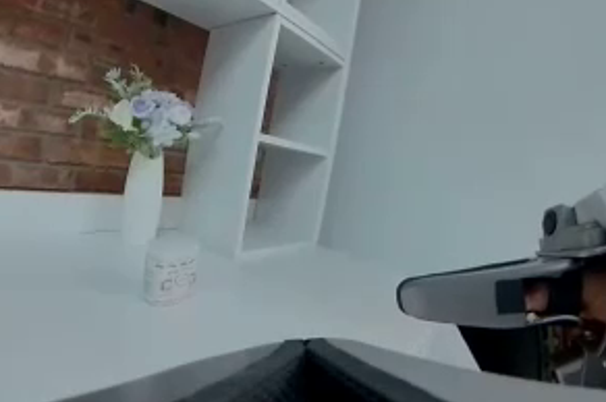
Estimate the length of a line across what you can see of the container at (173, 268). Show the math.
Actual size ≈ 6.6 cm
Opposite edges: (146, 265), (196, 269)
Apparent size = √((196 - 146)² + (269 - 265)²) = 50 px
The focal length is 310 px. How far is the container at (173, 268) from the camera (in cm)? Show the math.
Distance from the camera = focal length × actual size / apparent size = 310 × 6.6 / 50 = 40.9 cm
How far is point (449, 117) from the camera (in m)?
0.985
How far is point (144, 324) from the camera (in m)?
0.332
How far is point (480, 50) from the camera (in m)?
0.922
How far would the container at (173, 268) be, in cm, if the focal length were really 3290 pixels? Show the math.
Distance from the camera = focal length × actual size / apparent size = 3290 × 6.6 / 50 = 434.3 cm
